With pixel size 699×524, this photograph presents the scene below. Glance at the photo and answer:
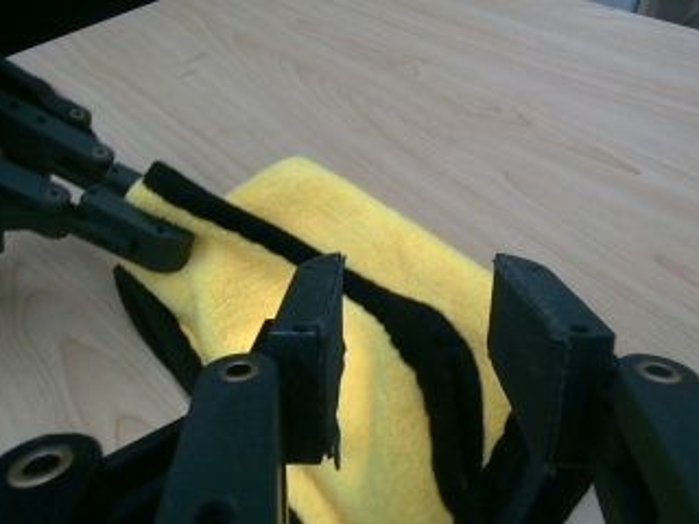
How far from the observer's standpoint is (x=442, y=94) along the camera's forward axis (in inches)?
13.06

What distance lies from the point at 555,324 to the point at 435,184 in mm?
211

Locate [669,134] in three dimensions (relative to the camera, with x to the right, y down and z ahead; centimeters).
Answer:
(19.6, -7.8, 27.8)

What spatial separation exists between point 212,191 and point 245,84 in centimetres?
12.4

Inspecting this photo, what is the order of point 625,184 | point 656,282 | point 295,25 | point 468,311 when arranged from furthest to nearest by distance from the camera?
point 295,25 > point 625,184 > point 656,282 > point 468,311

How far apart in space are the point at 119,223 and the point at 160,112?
0.22 m

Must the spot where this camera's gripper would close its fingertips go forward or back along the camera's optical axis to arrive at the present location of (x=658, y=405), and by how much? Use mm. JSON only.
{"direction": "back", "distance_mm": 57}

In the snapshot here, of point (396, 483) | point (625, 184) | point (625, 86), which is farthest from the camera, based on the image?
point (625, 86)

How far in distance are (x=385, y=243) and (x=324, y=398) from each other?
0.14 metres

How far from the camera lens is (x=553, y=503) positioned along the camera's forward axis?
15.5 centimetres

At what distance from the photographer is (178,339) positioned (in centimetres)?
21.2

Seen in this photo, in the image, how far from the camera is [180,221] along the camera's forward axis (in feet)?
0.59

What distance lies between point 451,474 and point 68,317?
19.9 centimetres

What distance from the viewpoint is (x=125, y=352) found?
0.738 ft

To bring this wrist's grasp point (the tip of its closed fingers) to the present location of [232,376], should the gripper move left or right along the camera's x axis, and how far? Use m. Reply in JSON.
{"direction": "left", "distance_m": 0.032}

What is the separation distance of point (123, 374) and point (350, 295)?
0.11m

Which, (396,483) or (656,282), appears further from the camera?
(656,282)

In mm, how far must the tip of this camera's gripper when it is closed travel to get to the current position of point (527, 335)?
38

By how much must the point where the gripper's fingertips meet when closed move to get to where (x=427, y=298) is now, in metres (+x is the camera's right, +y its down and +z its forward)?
(0.016, 0.008, 0.079)

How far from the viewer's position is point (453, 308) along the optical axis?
0.605ft

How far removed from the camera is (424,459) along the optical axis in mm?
155

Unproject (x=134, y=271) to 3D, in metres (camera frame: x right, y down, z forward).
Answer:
(-0.091, 0.004, 0.207)

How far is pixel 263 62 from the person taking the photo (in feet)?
1.28

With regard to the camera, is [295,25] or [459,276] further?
[295,25]

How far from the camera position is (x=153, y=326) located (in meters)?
0.22

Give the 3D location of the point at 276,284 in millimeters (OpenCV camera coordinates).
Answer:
(-29, 9, 192)

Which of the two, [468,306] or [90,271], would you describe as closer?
[468,306]
